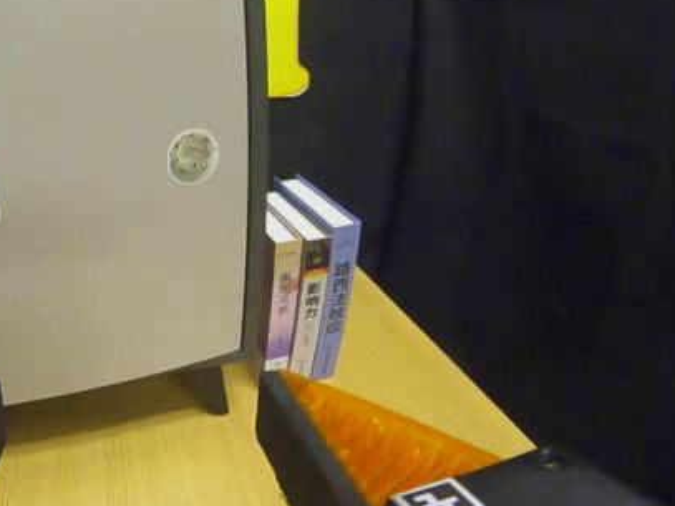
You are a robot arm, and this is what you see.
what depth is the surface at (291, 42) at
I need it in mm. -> 863 millimeters
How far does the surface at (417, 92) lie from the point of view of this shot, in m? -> 1.076 meters
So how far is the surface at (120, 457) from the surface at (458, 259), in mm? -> 812 millimeters
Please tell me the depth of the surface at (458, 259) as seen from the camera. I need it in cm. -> 112.6 centimeters
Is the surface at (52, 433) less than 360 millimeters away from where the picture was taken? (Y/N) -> N
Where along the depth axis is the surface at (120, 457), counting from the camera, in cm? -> 50.8 centimeters
